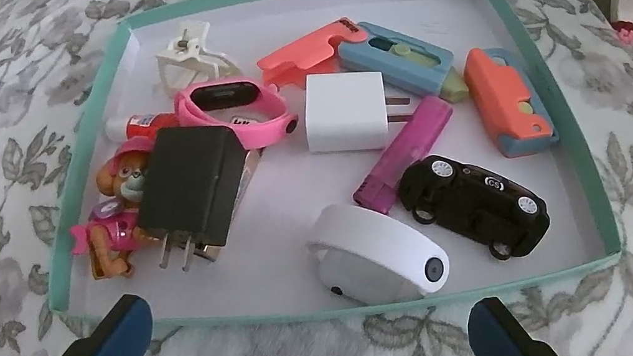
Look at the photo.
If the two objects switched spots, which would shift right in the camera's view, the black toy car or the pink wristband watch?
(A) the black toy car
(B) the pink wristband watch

B

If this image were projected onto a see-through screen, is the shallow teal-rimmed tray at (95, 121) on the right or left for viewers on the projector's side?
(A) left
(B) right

A

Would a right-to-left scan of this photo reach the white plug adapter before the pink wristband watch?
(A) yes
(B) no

A

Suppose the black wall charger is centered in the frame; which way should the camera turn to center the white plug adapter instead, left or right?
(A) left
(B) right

B

